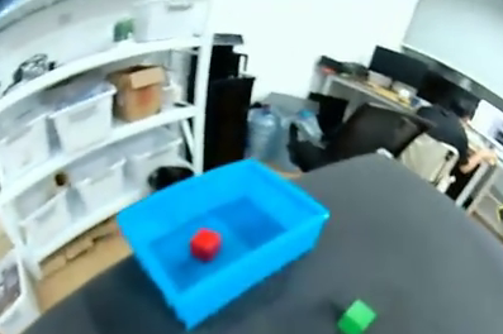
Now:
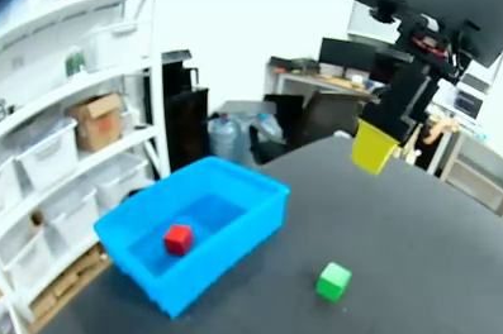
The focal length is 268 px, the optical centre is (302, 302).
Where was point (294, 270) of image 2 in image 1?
[319, 298]
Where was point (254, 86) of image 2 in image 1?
[300, 82]
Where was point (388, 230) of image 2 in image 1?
[416, 269]
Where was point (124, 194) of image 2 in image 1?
[153, 169]
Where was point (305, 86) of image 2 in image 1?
[351, 91]
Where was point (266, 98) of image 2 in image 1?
[311, 96]
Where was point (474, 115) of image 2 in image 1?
out of view
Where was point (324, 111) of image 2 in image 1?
[368, 124]
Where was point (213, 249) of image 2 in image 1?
[242, 268]
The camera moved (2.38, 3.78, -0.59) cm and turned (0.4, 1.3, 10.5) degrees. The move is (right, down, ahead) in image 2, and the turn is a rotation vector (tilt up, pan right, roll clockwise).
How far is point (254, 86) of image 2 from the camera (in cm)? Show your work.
In image 1: (300, 82)
Lens distortion: too large to triangulate
Depth by eye ≈ 181.9 cm
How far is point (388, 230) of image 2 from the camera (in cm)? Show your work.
In image 1: (416, 269)
Lens distortion: too large to triangulate
Depth by eye ≈ 44.8 cm
